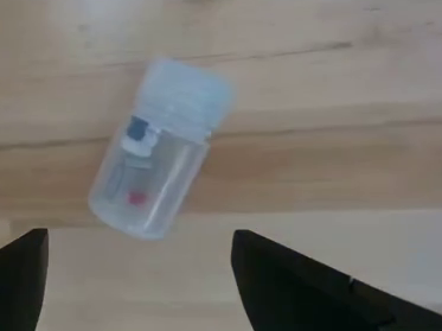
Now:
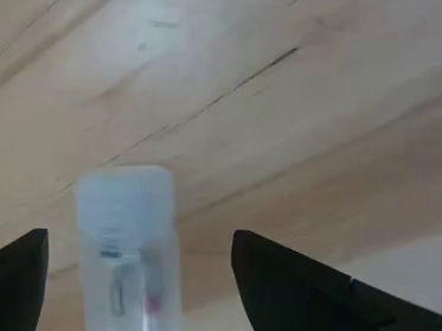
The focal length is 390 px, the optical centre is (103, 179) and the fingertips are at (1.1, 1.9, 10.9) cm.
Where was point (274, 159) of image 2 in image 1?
[290, 118]
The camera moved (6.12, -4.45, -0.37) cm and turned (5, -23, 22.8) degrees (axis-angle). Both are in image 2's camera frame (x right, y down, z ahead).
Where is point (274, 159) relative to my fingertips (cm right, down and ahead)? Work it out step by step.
Match in image 1: (290, 118)
Lens distortion: small
Corrected for the turn = (290, 118) rotated by (-5, 23, -22.8) degrees = (481, 13)
Parallax in x = 481 - 274 = 207 px
Pixels from centre = 481 - 103 = 378 px
Depth = (focal length * move right - pixels from centre * move ahead) / parallax = (390 * 6.12 - 378 * (-0.37)) / 207 = (2386.8 - (-139.86)) / 207 = 2526.66 / 207 = 12.2 cm
Right of the camera = (x - centre x) * depth / focal length = (274 - 103) * 12.2 / 390 = 5.3 cm
Down from the camera = (y - centre y) * depth / focal length = (159 - 179) * 12.2 / 390 = -0.6 cm
From the fingertips = (right, down, depth) - fingertips = (5.3, -0.6, 12.2) - (1.1, 1.9, 10.9) = (4.2, -2.5, 1.3) cm
Between the fingers? no
